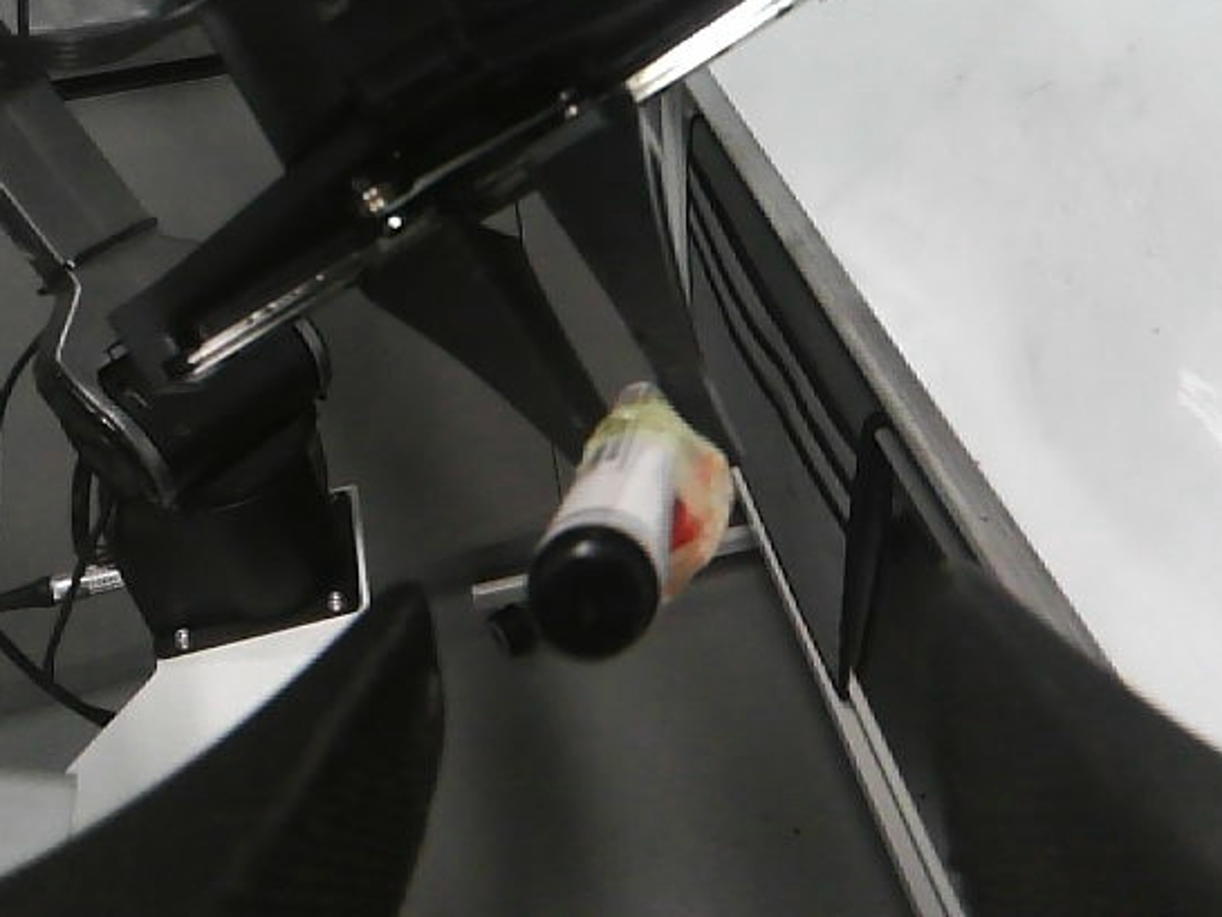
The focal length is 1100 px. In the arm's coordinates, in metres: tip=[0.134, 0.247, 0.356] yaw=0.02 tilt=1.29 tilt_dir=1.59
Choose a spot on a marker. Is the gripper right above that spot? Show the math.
Marker: pixel (611, 548)
Spot straight below the gripper: (690, 654)
Gap right in the picture ≈ -0.008 m
Gap up in the picture ≈ 0.003 m
Picture right, in the arm's axes = (cos(yaw), sin(yaw)) = (cos(0.02), sin(0.02)) = (1.000, 0.020)
Picture up, in the arm's axes = (-sin(yaw), cos(yaw)) = (-0.020, 1.000)
Move = gap right · picture right + gap up · picture up = -0.008 · (1.000, 0.020) + 0.003 · (-0.020, 1.000) = (-0.008, 0.003) m
Goal = tip + move = (0.134, 0.247) + (-0.008, 0.003) = (0.126, 0.250) m
Length of the move = √((-0.008)² + 0.003²) = 0.009 m
Lined up (within 0.02 m)? 0.009 < 0.02, so yes
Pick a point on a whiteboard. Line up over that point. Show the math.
Whiteboard: pixel (1124, 178)
Spot straight below the gripper: (690, 654)
Gap right in the picture ≈ 0.177 m
Gap up in the picture ≈ 0.315 m
Picture right, in the arm's axes = (cos(yaw), sin(yaw)) = (cos(0.02), sin(0.02)) = (1.000, 0.020)
Picture up, in the arm's axes = (-sin(yaw), cos(yaw)) = (-0.020, 1.000)
Move = gap right · picture right + gap up · picture up = 0.177 · (1.000, 0.020) + 0.315 · (-0.020, 1.000) = (0.171, 0.319) m
Goal = tip + move = (0.134, 0.247) + (0.171, 0.319) = (0.305, 0.566) m
Length of the move = √(0.171² + 0.319²) = 0.362 m
Lined up already (within 0.02 m)? 0.362 ≥ 0.02, so no
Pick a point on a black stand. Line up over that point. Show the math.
Black stand: pixel (209, 536)
Spot straight below the gripper: (690, 654)
Gap right in the picture ≈ -0.204 m
Gap up in the picture ≈ 0.261 m
Picture right, in the arm's axes = (cos(yaw), sin(yaw)) = (cos(0.02), sin(0.02)) = (1.000, 0.020)
Picture up, in the arm's axes = (-sin(yaw), cos(yaw)) = (-0.020, 1.000)
Move = gap right · picture right + gap up · picture up = -0.204 · (1.000, 0.020) + 0.261 · (-0.020, 1.000) = (-0.209, 0.257) m
Goal = tip + move = (0.134, 0.247) + (-0.209, 0.257) = (-0.075, 0.504) m
Length of the move = √((-0.209)² + 0.257²) = 0.331 m
Lined up already (within 0.02 m)? 0.331 ≥ 0.02, so no
